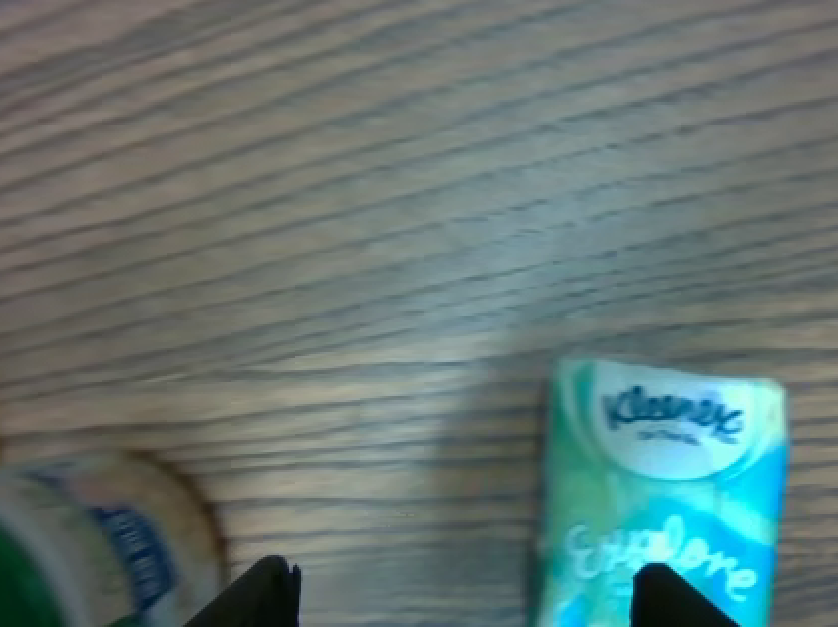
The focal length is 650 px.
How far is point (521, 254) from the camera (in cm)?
17.2
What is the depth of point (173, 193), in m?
0.180
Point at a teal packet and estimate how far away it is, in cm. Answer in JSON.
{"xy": [664, 437], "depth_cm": 14.0}
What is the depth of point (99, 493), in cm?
14.5
